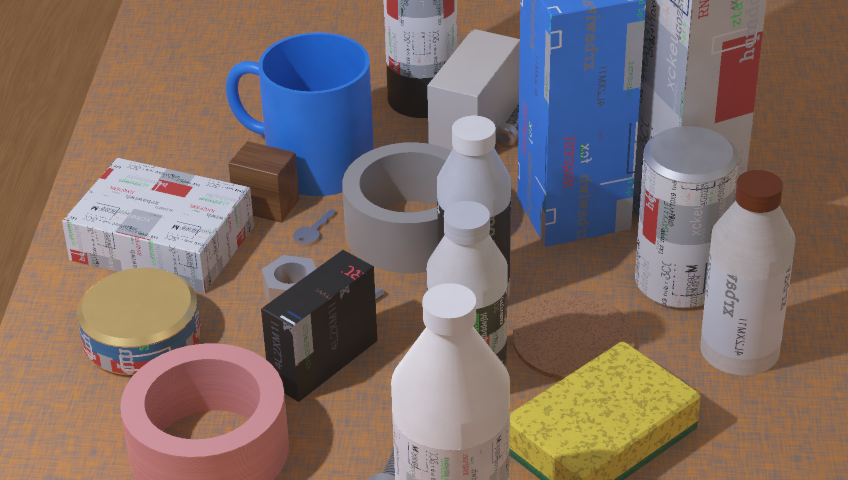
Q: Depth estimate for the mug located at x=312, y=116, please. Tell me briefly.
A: The depth is 1.4 m.
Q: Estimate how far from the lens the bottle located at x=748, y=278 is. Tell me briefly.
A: Somewhere near 1.2 m.
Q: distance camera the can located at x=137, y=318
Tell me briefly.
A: Maybe 1.3 m.
